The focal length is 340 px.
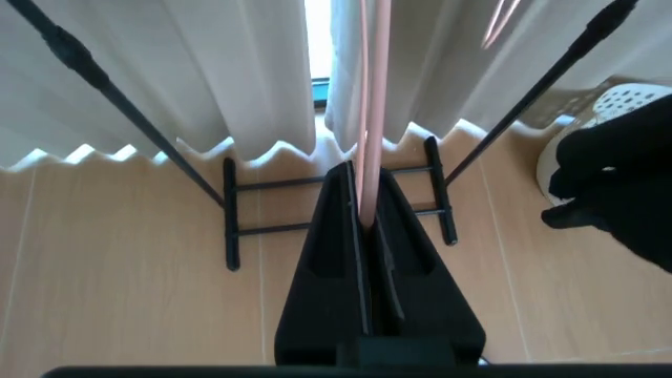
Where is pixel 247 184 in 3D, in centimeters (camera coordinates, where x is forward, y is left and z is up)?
(121.3, 30.6, 1.6)

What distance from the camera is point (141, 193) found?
3.978 feet

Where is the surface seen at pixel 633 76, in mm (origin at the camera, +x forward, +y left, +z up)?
(1016, -898, 337)

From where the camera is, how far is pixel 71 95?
0.88 m

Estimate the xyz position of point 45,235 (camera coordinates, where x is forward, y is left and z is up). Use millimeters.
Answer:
(1152, 980, -160)

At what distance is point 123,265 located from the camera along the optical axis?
1121mm

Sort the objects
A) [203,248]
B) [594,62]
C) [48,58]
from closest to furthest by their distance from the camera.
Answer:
1. [48,58]
2. [594,62]
3. [203,248]

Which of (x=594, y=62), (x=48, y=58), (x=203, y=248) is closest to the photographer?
(x=48, y=58)

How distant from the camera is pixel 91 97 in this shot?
893 mm

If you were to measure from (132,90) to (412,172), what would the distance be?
89.6cm

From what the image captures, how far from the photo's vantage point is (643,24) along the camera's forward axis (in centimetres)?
80.6

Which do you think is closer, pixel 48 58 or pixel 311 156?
pixel 48 58

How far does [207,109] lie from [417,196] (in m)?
0.74

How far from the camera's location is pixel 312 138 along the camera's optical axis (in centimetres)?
115.0

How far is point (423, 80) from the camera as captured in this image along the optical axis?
94.5 centimetres

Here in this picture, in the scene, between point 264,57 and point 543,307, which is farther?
point 543,307

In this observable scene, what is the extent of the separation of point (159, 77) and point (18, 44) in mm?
253

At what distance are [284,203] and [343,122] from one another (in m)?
0.36

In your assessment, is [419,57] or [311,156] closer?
[419,57]

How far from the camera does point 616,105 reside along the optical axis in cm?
109.7

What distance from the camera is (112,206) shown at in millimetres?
1195

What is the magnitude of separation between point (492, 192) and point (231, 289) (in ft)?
3.17

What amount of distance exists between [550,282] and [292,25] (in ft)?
3.68
